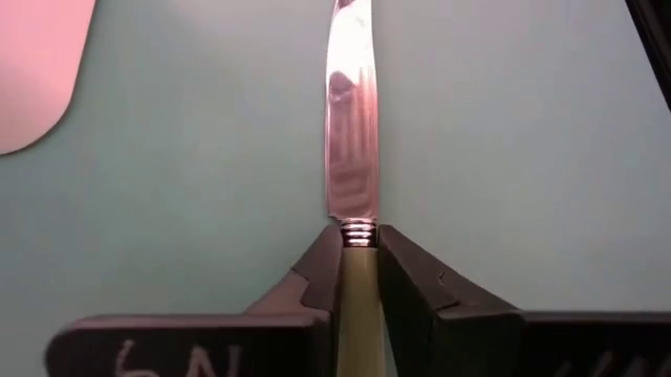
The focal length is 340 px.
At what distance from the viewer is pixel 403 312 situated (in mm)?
80

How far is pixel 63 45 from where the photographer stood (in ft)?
0.368

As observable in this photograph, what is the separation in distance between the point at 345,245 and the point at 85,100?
95 millimetres

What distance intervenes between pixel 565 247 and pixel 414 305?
2.09 inches

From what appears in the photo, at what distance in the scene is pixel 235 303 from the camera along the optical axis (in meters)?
0.092

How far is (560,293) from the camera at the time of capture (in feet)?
0.300

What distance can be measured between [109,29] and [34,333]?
0.316 feet

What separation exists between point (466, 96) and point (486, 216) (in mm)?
38

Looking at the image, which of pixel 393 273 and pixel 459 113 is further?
pixel 459 113

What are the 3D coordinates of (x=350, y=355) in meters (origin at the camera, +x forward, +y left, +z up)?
(0.089, -0.005, -0.044)

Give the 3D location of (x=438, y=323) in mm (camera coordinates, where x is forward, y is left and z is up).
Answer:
(61, -19, -24)

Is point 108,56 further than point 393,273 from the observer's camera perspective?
Yes

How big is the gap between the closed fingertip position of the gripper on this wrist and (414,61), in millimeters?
62

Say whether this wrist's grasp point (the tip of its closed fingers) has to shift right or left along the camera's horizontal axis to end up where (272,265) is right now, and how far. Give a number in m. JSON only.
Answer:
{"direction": "left", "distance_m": 0.027}

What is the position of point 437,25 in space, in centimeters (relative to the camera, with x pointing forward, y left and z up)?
(11.4, -3.5, 5.5)

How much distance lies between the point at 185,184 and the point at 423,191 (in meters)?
0.070

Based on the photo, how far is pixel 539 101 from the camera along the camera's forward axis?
10.6 centimetres

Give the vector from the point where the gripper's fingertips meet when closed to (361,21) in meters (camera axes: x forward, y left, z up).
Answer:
(0.001, 0.001, 0.073)

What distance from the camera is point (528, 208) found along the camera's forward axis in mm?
97

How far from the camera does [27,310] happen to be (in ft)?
0.302

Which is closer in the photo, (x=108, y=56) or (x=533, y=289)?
(x=533, y=289)

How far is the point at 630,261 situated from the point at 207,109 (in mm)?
130

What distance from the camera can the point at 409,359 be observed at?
0.077 metres

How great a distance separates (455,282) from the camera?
2.78 inches
